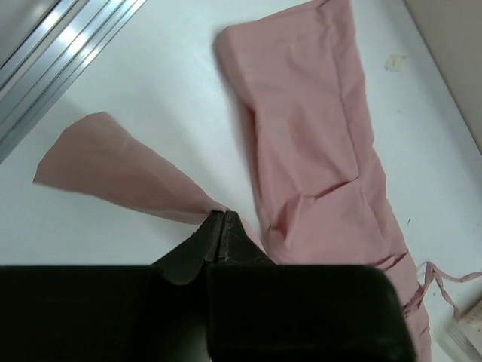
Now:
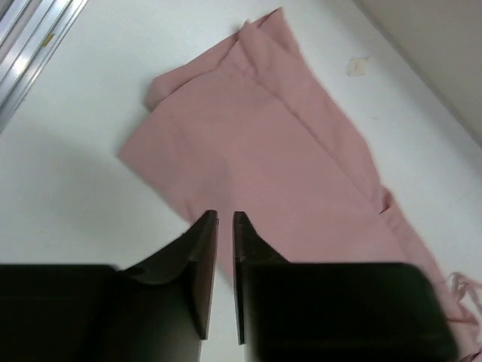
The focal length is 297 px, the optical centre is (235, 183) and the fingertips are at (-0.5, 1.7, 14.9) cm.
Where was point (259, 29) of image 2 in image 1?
[322, 6]
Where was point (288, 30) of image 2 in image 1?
[350, 9]
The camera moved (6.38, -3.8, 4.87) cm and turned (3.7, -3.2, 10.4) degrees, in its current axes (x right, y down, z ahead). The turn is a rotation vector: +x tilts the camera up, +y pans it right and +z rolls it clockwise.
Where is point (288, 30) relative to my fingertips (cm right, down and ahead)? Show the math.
Same point in image 1: (350, 9)
Lens distortion: small
Without the rotation = (350, 9) rotated by (-3.7, 3.2, -10.4) degrees = (333, 12)
Parallax in x = 333 - 288 = 45 px
Pixels from centre = 333 - 235 = 98 px
Depth = (focal length × move right - pixels from centre × move ahead) / parallax = (297 × 6.38 - 98 × 4.87) / 45 = (1894.86 - 477.26) / 45 = 1417.6 / 45 = 31.5 cm
Right of the camera ≈ 5.7 cm
Down from the camera ≈ -16.4 cm
Offset = (right, down, depth) - fingertips = (5.7, -16.4, 31.5) - (-0.5, 1.7, 14.9) = (6.2, -18.1, 16.6) cm
Would closing now pinch that exact spot? no
